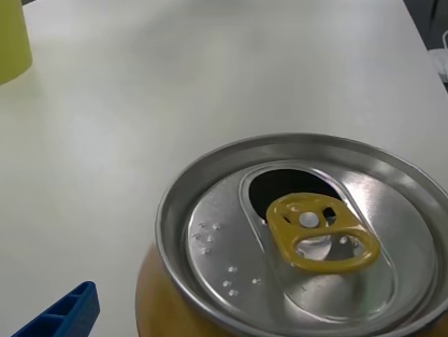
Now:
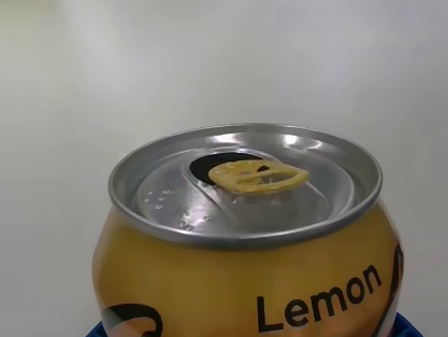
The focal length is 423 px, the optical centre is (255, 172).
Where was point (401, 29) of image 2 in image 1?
[384, 109]
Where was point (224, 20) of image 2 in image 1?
[193, 106]
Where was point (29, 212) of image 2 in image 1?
out of view
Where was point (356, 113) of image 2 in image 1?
hidden
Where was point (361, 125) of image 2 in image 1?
hidden
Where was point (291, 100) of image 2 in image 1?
hidden
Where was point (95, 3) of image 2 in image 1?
[69, 95]
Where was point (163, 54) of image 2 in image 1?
[121, 138]
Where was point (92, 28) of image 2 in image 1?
[58, 116]
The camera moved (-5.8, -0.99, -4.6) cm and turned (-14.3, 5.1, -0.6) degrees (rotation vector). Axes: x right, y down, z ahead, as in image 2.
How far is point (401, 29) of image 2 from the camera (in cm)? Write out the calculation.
Same point in image 1: (384, 109)
Lens distortion: small
Corrected for the turn = (384, 109) rotated by (14.3, -5.1, 0.6) degrees = (352, -1)
Shift in x = 352 − 401 = -49 px
Pixels from centre = 352 − 255 = 97 px
Depth = (focal length × move right − pixels from centre × move ahead) ÷ shift = (423 × (-5.8) − 97 × (-4.6)) ÷ (-49) = (-2453.4 − (-446.2)) ÷ (-49) = -2007.2 ÷ (-49) = 41.0 cm
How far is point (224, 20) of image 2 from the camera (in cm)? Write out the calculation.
Same point in image 1: (193, 106)
Lens distortion: small
Corrected for the turn = (193, 106) rotated by (14.3, -5.1, 0.6) degrees = (149, -12)
Shift in x = 149 − 224 = -75 px
Pixels from centre = 149 − 255 = -106 px
Depth = (focal length × move right − pixels from centre × move ahead) ÷ shift = (423 × (-5.8) − (-106) × (-4.6)) ÷ (-75) = (-2453.4 − 487.6) ÷ (-75) = -2941 ÷ (-75) = 39.2 cm
